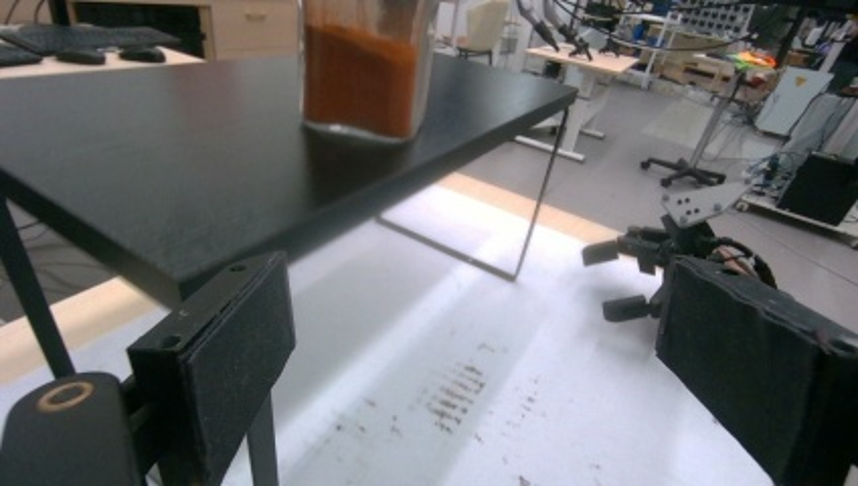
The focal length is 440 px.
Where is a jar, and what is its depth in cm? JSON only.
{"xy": [367, 69], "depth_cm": 19.6}
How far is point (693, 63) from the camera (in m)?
4.794
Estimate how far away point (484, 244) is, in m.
0.573
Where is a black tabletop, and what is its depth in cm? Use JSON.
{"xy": [183, 152], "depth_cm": 17.2}
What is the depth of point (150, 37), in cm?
133.9
